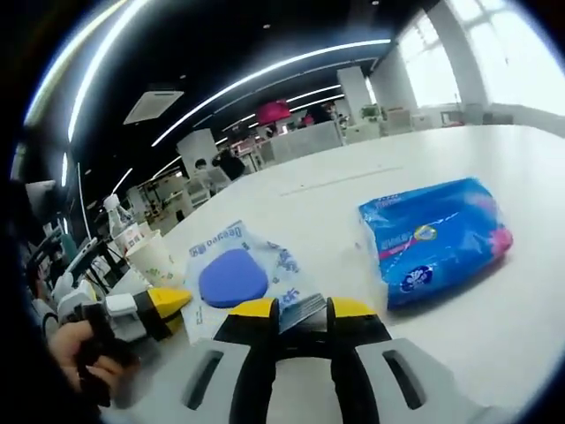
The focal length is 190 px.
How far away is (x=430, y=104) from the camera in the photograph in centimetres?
246.7

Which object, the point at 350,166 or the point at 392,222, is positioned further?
the point at 350,166

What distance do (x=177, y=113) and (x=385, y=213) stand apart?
4.736 meters

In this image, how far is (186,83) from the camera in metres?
2.297

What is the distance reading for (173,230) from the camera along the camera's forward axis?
1.865ft

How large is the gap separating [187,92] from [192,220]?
3674 mm

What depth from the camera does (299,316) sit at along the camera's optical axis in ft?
0.378

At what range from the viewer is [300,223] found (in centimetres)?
29.0

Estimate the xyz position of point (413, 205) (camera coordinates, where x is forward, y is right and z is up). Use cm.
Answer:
(12.8, 8.8, 0.9)

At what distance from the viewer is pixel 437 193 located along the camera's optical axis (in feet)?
0.409

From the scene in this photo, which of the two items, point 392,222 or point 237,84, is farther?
point 237,84

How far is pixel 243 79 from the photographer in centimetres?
297.8

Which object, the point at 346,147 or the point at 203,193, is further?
the point at 203,193

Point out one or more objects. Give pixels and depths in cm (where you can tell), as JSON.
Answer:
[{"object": "clear packet", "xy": [283, 269]}, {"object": "blue tissue pack", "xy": [437, 239], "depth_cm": 11.0}]

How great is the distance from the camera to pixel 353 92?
168.06 inches

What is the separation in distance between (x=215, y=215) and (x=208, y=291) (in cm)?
38.3

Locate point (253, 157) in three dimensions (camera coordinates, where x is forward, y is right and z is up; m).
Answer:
(3.511, -0.927, 1.159)

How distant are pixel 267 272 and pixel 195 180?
3.556 meters
